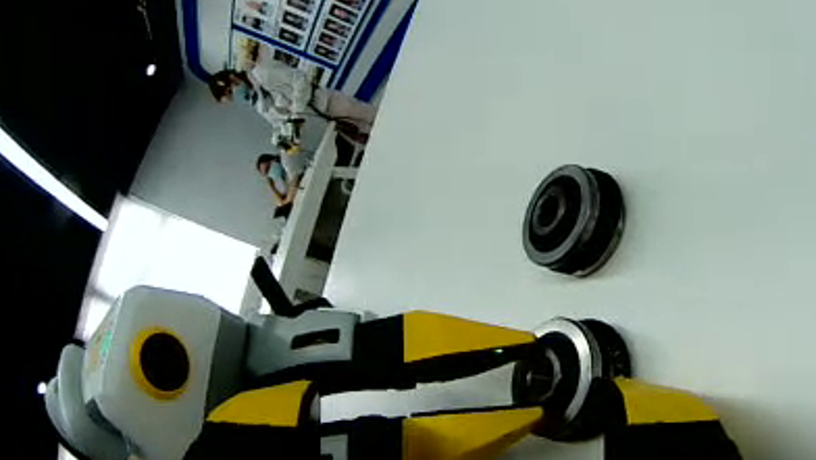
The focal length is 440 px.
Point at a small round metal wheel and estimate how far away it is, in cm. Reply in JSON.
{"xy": [575, 207], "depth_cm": 15.5}
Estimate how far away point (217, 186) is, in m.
3.787
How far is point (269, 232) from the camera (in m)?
3.886
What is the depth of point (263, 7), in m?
2.920
